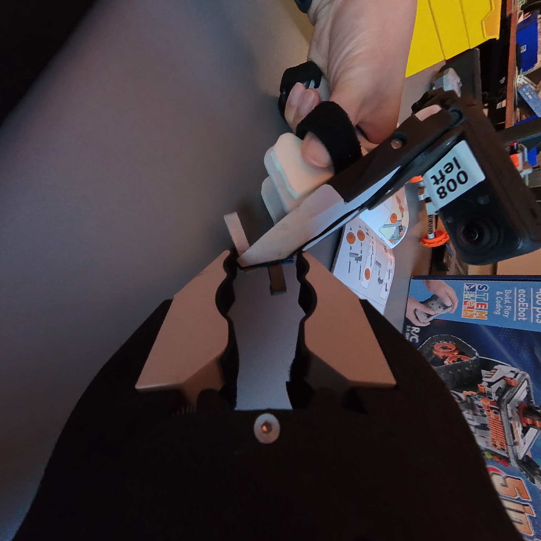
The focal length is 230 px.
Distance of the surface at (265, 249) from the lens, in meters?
Close to 0.124m.
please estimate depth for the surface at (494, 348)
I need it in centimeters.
26.1cm from the camera.
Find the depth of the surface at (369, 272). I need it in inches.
Somewhere near 10.4in.
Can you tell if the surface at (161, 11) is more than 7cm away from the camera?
Yes.
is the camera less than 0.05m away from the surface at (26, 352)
No.
